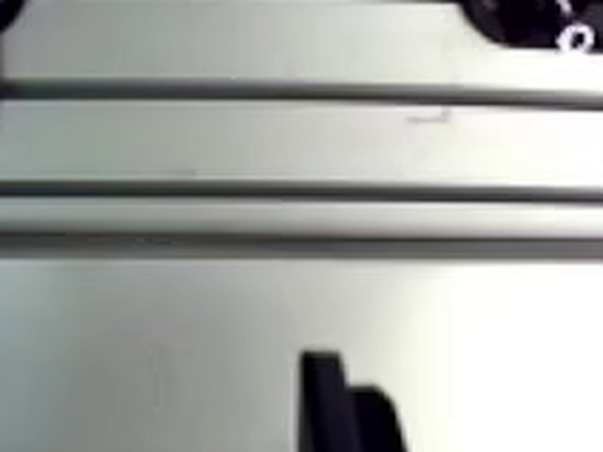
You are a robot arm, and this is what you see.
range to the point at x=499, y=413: 0.584 meters.
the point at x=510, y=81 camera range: 0.512 meters.
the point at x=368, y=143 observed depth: 0.518 meters.
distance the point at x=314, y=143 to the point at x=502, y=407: 0.185 meters.
